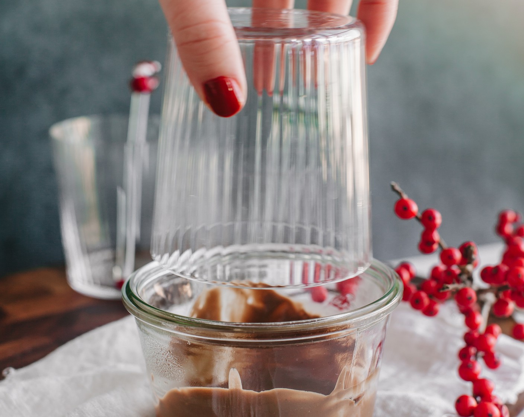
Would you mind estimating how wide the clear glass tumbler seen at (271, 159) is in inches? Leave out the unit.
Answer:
3
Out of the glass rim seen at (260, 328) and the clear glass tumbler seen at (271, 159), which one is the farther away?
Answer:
clear glass tumbler
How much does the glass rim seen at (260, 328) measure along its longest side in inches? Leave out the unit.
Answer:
4
